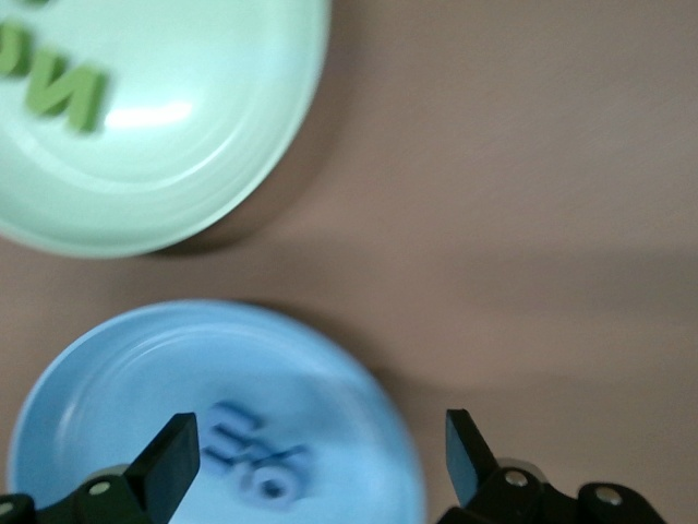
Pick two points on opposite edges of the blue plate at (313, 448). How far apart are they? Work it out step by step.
Actual size ≈ 17.6 cm
Opposite edges: (22, 412), (395, 412)
Size in the image = 395 − 22 = 373 px
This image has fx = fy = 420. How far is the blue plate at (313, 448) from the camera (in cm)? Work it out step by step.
Depth = focal length × actual size ÷ size in the image = 420 × 17.6 ÷ 373 = 19.8 cm
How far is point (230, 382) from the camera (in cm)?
21.5
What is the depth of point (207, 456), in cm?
21.7
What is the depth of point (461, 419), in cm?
13.6
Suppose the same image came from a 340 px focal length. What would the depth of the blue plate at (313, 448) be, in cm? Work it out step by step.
Depth = focal length × actual size ÷ size in the image = 340 × 17.6 ÷ 373 = 16.0 cm
